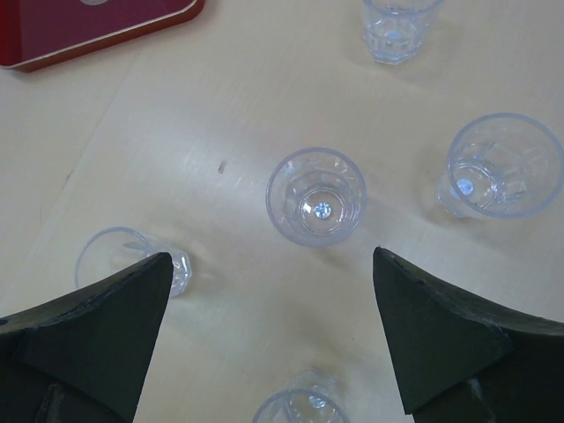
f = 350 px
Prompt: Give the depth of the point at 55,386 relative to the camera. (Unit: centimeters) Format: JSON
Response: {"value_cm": 7.4}

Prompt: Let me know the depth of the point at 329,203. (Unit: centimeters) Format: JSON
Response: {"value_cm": 28.8}

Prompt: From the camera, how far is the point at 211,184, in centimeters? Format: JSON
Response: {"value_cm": 30.9}

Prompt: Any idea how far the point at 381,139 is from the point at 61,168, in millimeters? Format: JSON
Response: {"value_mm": 305}

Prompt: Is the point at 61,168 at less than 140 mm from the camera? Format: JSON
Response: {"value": false}

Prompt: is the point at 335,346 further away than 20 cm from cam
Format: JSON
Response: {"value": true}

